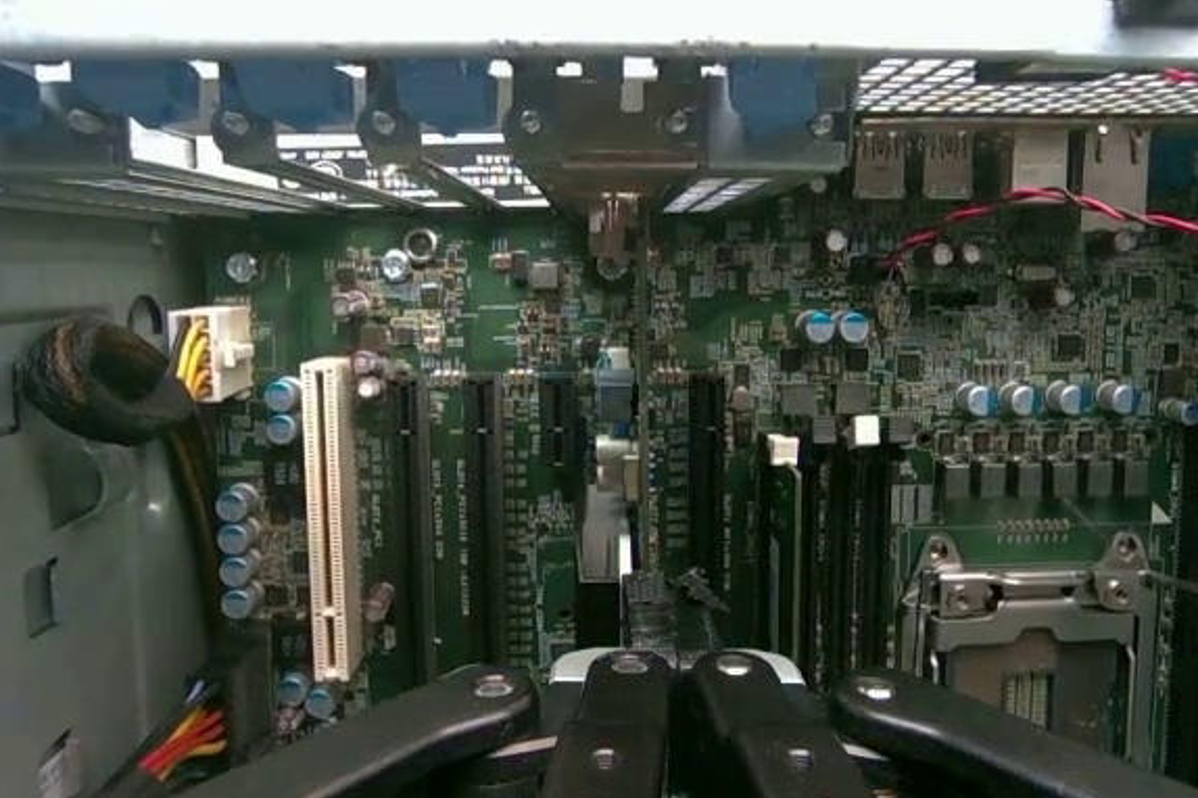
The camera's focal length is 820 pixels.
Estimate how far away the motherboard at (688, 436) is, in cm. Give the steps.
Physical size ≈ 27.3 cm
Edges: (218, 422), (1182, 452)
Size in pixels = sqrt((1182 - 218)^2 + (452 - 422)^2) = 964 px
Depth = focal length * physical size / size in pixels = 820 * 27.3 / 964 = 23.2 cm
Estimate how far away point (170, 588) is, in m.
0.21
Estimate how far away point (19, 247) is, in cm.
16.1
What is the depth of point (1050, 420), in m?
0.23
